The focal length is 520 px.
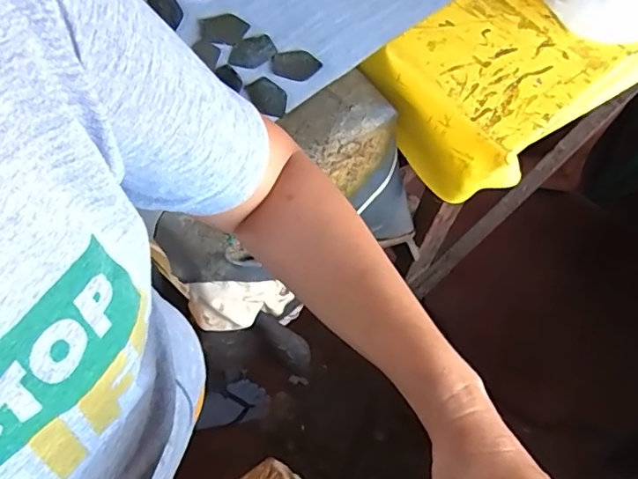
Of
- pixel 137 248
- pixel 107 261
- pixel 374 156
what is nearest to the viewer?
pixel 107 261

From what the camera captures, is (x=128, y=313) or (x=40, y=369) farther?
(x=128, y=313)

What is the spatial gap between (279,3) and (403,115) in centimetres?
19.8

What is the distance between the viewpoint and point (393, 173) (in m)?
0.694

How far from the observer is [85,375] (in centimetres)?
24.1

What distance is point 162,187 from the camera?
0.992 feet

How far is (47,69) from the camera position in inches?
7.78

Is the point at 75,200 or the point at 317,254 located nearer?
the point at 75,200

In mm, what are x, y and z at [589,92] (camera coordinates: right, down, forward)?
(317, -172, 615)

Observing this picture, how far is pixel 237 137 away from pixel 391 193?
17.06 inches

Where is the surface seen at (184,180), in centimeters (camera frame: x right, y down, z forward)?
(-7.5, -3.3, 29.5)

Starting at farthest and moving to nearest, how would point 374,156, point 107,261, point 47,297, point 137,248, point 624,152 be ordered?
point 624,152 → point 374,156 → point 137,248 → point 107,261 → point 47,297

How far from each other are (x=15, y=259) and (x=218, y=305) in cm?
38.2

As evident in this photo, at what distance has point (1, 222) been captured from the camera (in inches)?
7.80

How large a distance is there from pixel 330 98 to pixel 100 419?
42.4 cm

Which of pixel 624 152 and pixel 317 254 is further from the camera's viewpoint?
pixel 624 152

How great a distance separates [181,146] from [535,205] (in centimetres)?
147.3

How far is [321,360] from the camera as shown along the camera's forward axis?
129.9 cm

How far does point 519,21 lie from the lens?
0.643 m

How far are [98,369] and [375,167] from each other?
0.444 meters

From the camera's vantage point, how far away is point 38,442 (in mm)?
235

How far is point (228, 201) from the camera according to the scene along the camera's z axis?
0.328 meters

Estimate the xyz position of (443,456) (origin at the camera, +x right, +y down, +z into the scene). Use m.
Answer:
(0.063, 0.110, 0.267)
